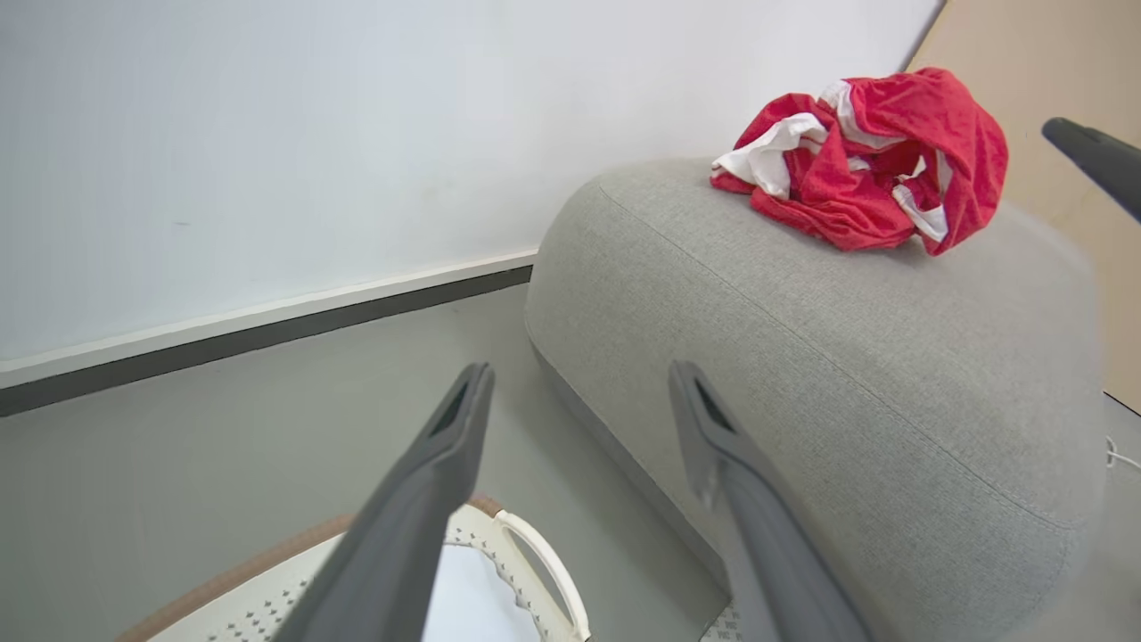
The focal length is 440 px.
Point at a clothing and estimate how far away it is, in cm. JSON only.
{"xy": [869, 163], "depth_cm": 40.6}
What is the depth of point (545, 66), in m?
0.60
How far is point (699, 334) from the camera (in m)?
0.39
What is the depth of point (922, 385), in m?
0.31
